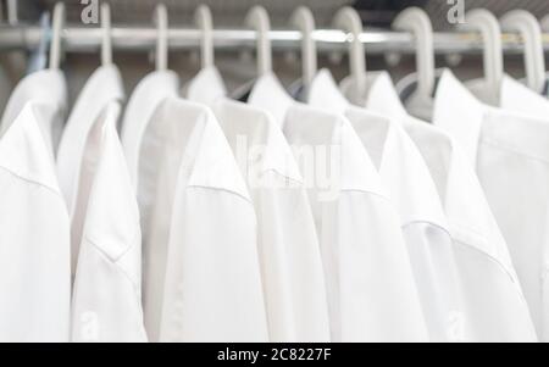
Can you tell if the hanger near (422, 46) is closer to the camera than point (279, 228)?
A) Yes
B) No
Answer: B) No
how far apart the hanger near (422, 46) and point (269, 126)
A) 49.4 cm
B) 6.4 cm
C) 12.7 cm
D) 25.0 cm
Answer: D) 25.0 cm
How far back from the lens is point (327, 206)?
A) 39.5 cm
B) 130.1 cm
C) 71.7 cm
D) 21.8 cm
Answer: C) 71.7 cm
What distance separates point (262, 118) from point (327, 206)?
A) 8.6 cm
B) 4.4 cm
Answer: A) 8.6 cm
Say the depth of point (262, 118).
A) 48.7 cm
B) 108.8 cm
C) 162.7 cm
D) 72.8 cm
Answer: D) 72.8 cm
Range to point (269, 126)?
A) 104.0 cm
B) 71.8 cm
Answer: B) 71.8 cm
